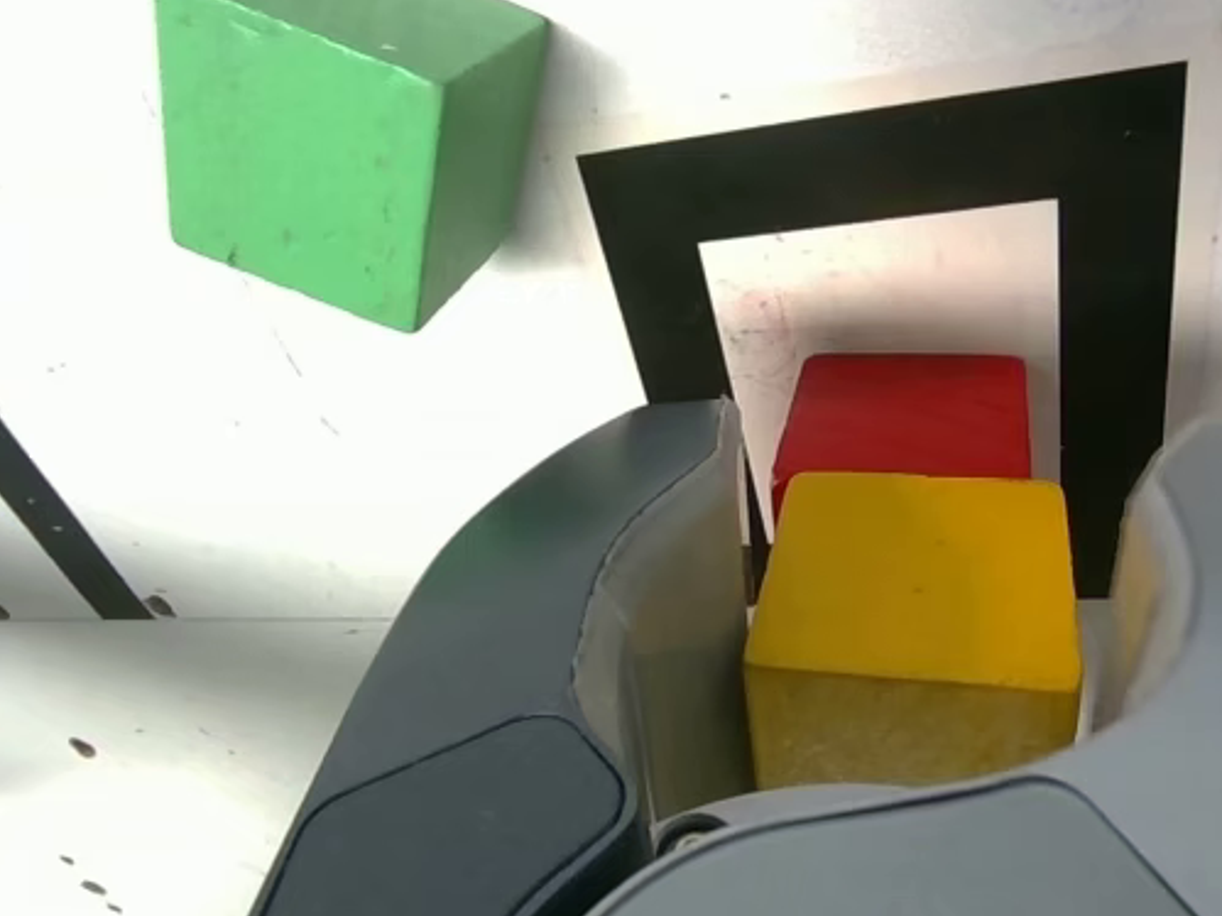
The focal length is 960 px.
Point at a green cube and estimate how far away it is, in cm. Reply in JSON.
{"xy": [351, 94], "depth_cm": 12.5}
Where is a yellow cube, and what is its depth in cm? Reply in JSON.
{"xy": [912, 650], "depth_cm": 11.6}
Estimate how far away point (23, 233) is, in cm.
19.9
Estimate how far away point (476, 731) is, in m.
0.075
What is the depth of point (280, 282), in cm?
14.4
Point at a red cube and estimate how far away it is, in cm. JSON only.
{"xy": [868, 412], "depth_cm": 16.3}
